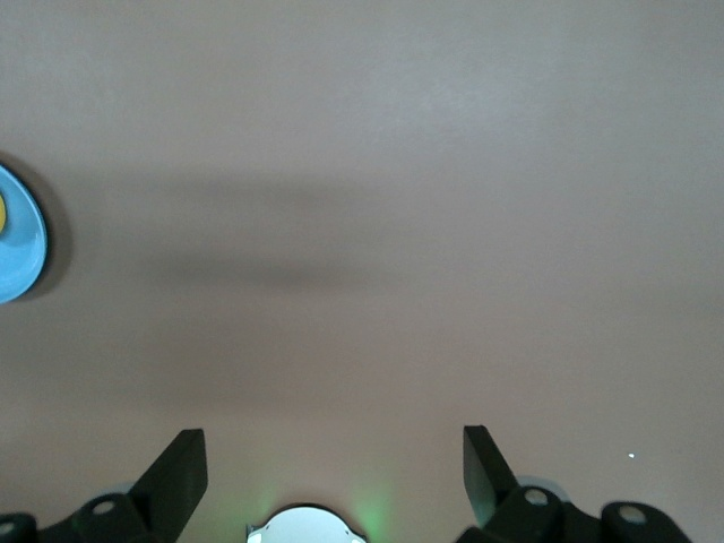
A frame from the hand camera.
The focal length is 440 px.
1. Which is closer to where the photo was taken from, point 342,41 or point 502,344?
Point 342,41
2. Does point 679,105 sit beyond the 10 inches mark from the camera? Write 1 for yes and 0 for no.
1
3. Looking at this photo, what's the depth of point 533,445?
25.1 inches
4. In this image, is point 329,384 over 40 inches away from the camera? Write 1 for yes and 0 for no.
0
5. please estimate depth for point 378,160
20.2 inches
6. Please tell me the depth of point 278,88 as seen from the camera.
19.3 inches
